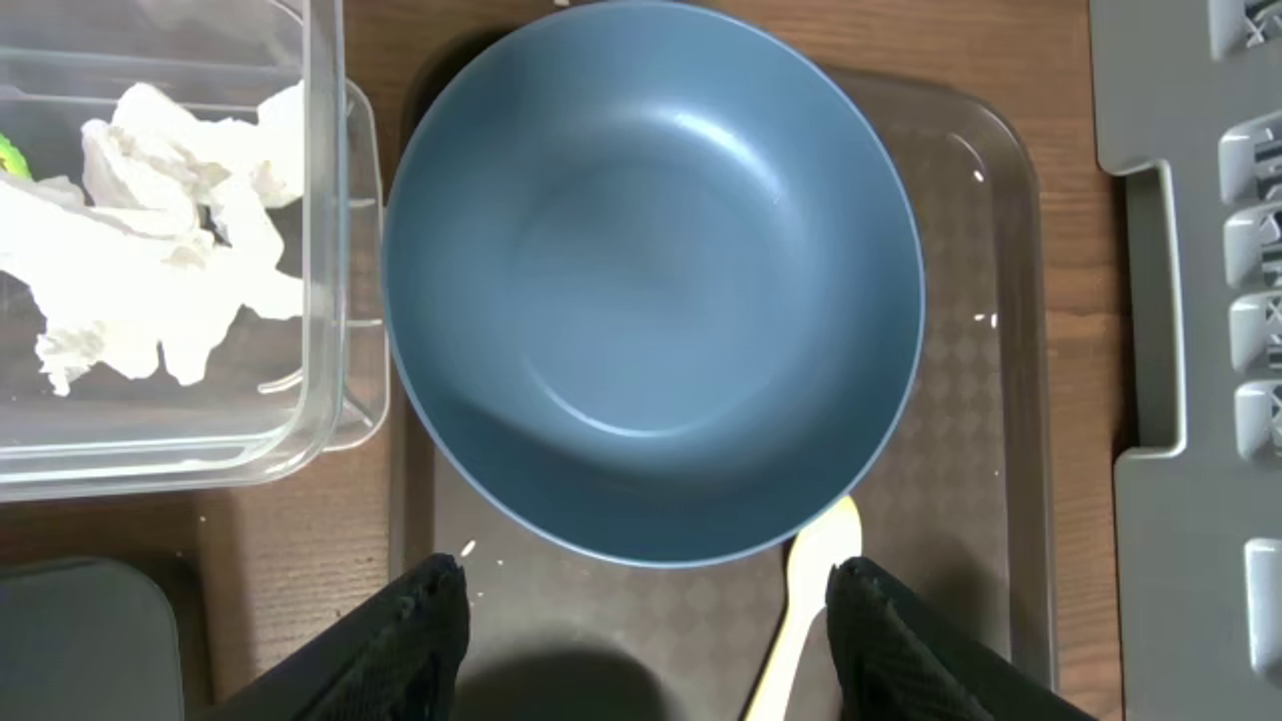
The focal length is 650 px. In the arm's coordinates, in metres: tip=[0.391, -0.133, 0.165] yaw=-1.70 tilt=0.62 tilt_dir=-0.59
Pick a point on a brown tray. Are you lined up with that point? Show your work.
Brown tray: pixel (644, 639)
Spot straight below the gripper: (527, 496)
Offset right in the picture ≈ 0.055 m
Offset up in the picture ≈ -0.064 m
Picture right, in the arm's axes = (cos(yaw), sin(yaw)) = (cos(-1.70), sin(-1.70)) = (-0.129, -0.992)
Picture up, in the arm's axes = (-sin(yaw), cos(yaw)) = (0.992, -0.129)
Move = offset right × picture right + offset up × picture up = 0.055 × (-0.129, -0.992) + (-0.064) × (0.992, -0.129) = (-0.071, -0.046) m
Target = tip + move = (0.391, -0.133) + (-0.071, -0.046) = (0.320, -0.179) m
Distance to move = √((-0.071)² + (-0.046)²) = 0.085 m
Lined up (within 0.02 m)? 0.085 ≥ 0.02, so no
